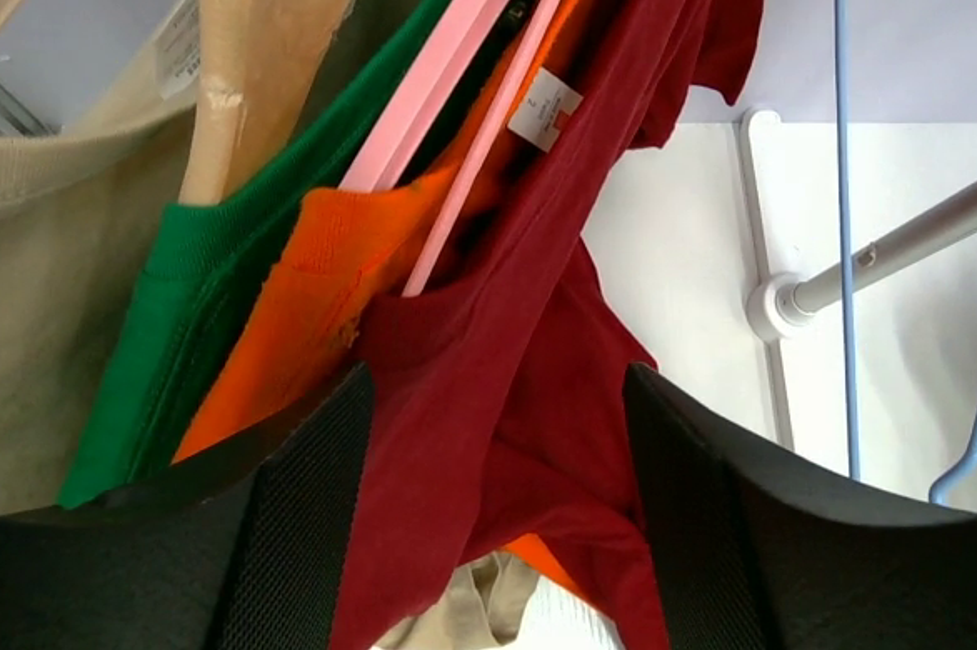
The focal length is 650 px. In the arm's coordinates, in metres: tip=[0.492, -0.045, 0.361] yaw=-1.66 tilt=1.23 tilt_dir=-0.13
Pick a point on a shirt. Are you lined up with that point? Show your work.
Shirt: at (355, 244)
Going straight down, the gripper lands at: (449, 489)
Offset right in the picture ≈ -0.033 m
Offset up in the picture ≈ 0.025 m
Picture right, in the arm's axes = (cos(yaw), sin(yaw)) = (cos(-1.66), sin(-1.66)) = (-0.089, -0.996)
Picture up, in the arm's axes = (-sin(yaw), cos(yaw)) = (0.996, -0.089)
Move = offset right × picture right + offset up × picture up = -0.033 × (-0.089, -0.996) + 0.025 × (0.996, -0.089) = (0.028, 0.031) m
Goal = tip + move = (0.492, -0.045) + (0.028, 0.031) = (0.520, -0.014) m
Distance to move = √(0.028² + 0.031²) = 0.042 m
Lined up (within 0.02 m)? 0.042 ≥ 0.02, so no
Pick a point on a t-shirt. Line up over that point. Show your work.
T-shirt: at (210, 260)
Going straight down, the gripper lands at: (449, 489)
Offset right in the picture ≈ -0.070 m
Offset up in the picture ≈ 0.028 m
Picture right, in the arm's axes = (cos(yaw), sin(yaw)) = (cos(-1.66), sin(-1.66)) = (-0.089, -0.996)
Picture up, in the arm's axes = (-sin(yaw), cos(yaw)) = (0.996, -0.089)
Move = offset right × picture right + offset up × picture up = -0.070 × (-0.089, -0.996) + 0.028 × (0.996, -0.089) = (0.034, 0.067) m
Goal = tip + move = (0.492, -0.045) + (0.034, 0.067) = (0.526, 0.022) m
Distance to move = √(0.034² + 0.067²) = 0.075 m
Lined up before the move (within 0.02 m)? 0.075 ≥ 0.02, so no
